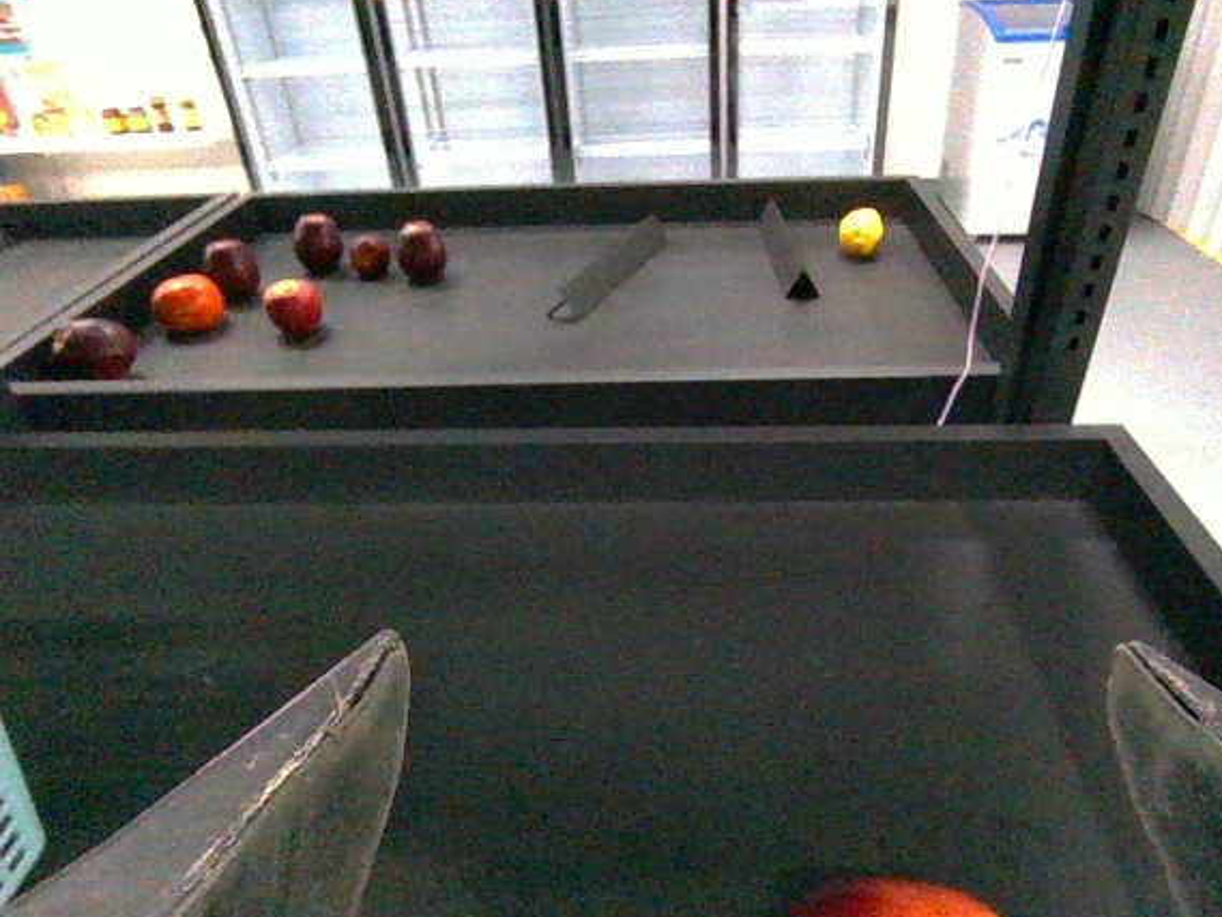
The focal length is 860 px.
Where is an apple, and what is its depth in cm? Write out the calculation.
Location: (293, 301)
Edge pixels: (287, 279), (301, 335)
Size in the image = sqrt((301 - 287)^2 + (335 - 279)^2) = 58 px
Real size ≈ 7.8 cm
Distance = focal length * real size / size in the image = 860 * 7.8 / 58 = 115.7 cm
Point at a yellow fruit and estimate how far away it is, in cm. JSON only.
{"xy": [862, 230], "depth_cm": 131.0}
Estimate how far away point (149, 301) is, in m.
1.21
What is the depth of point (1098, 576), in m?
0.73
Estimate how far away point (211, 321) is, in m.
1.19
